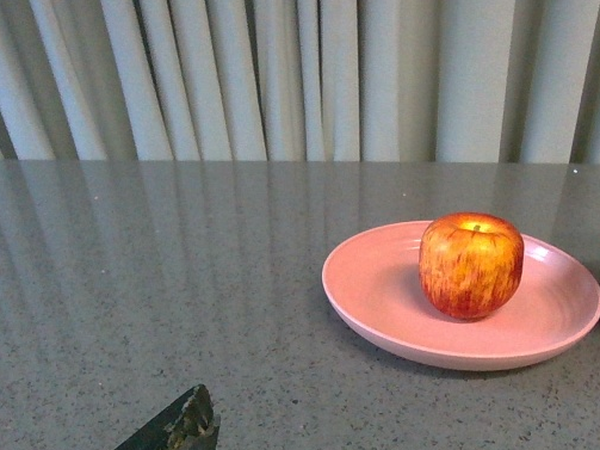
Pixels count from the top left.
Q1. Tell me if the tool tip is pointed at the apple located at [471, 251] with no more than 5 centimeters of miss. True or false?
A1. false

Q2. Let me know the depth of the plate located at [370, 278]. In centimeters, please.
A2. approx. 37.2 centimeters

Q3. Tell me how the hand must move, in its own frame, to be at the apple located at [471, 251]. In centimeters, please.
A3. right by 5.9 centimeters, then down by 5.5 centimeters, then forward by 18.7 centimeters

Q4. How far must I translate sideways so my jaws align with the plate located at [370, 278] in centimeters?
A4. left by 0.1 centimeters

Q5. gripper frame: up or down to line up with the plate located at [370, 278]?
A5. down

